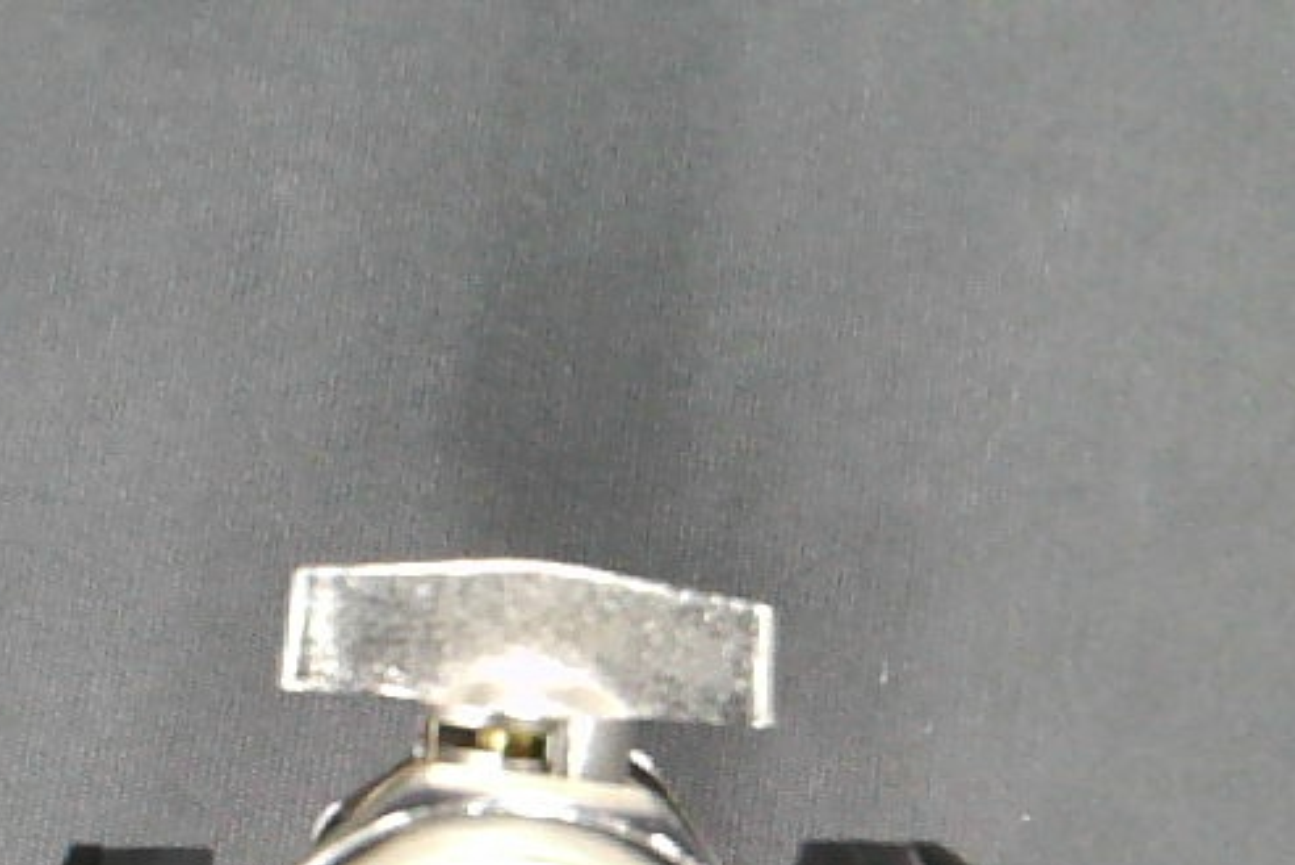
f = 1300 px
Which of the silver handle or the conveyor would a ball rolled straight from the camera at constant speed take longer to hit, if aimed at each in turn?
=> the conveyor
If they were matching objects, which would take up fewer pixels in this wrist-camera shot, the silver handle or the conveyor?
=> the conveyor
